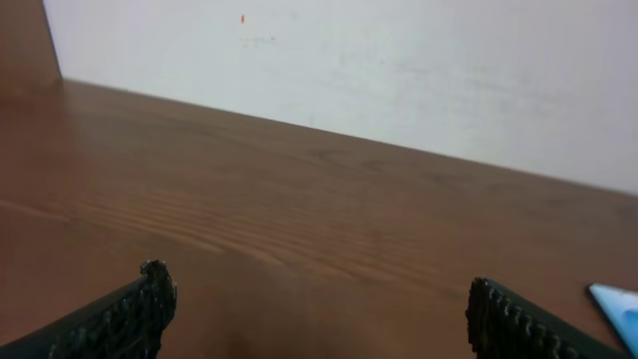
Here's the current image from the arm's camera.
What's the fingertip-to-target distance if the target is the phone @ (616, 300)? The fingertips are 42 cm from the phone @ (616, 300).
